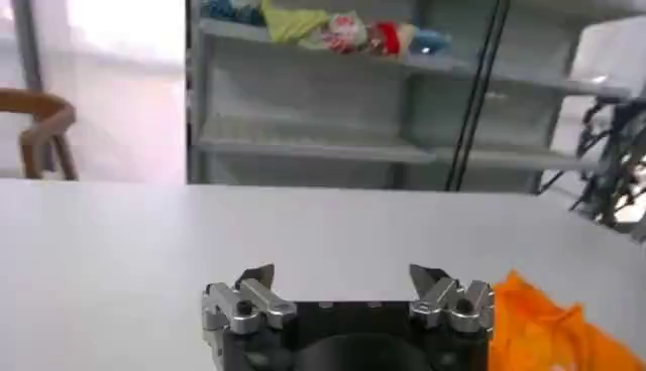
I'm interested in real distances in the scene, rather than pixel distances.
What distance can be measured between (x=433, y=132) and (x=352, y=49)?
1.702ft

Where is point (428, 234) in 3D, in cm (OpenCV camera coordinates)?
(16.1, 6.9, 51.5)

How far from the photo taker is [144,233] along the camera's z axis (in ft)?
1.357

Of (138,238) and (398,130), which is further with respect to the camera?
(398,130)

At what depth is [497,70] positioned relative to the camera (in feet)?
3.922

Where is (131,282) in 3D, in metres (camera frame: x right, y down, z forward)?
(-0.191, 0.092, 0.328)

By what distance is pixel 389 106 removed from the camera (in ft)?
5.276

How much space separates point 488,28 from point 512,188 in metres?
1.074

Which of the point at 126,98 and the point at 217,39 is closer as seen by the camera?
the point at 217,39

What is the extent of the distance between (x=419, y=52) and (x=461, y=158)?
424 millimetres

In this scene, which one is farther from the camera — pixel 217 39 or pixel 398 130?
pixel 398 130

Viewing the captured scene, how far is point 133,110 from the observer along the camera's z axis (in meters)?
1.558

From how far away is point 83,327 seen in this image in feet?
0.890

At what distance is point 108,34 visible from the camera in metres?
1.427

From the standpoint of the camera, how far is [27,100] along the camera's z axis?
1.290m

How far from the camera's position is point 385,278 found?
0.391m

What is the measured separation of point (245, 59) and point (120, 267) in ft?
3.964
